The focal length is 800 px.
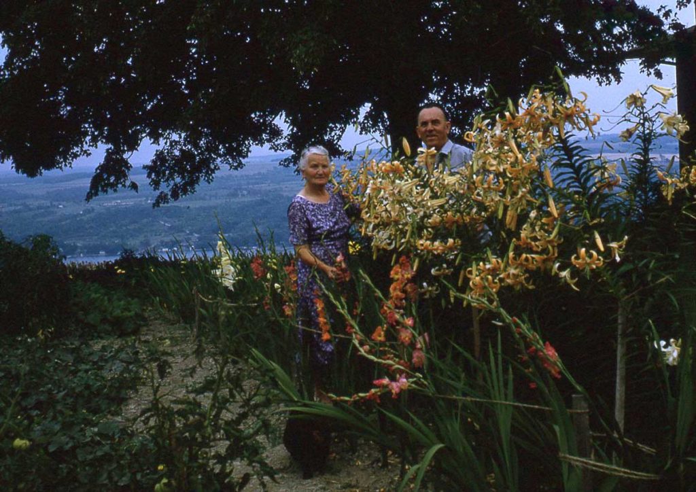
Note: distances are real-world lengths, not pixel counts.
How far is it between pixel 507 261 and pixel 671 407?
0.82 m

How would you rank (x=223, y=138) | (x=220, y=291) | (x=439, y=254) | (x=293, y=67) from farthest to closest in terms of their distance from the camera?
(x=223, y=138), (x=293, y=67), (x=220, y=291), (x=439, y=254)

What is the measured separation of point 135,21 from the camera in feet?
42.4

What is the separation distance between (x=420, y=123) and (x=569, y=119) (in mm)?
1969

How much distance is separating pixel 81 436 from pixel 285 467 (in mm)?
1224

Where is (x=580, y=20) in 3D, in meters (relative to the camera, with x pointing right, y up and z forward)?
(3.50, 3.40, 12.10)

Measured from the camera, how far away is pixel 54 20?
45.2ft

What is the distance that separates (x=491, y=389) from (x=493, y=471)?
54 centimetres

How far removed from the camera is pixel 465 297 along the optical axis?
9.04ft

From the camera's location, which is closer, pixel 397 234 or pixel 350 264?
pixel 397 234

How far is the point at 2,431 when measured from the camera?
11.9 ft

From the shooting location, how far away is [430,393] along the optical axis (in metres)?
3.02

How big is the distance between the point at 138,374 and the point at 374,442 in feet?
6.69

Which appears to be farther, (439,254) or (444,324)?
(444,324)

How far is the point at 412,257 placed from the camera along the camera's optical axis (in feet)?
11.6

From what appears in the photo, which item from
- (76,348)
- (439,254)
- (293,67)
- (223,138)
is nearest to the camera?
(439,254)

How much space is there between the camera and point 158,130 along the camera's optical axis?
48.5 feet

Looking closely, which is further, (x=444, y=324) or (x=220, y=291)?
(x=220, y=291)

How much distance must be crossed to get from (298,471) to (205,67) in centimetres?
1059

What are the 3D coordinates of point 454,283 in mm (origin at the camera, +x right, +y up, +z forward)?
(515, -179, 3881)

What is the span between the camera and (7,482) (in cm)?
339

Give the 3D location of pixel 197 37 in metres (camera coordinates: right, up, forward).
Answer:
(-2.25, 3.12, 11.98)

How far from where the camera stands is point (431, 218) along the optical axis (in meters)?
3.41
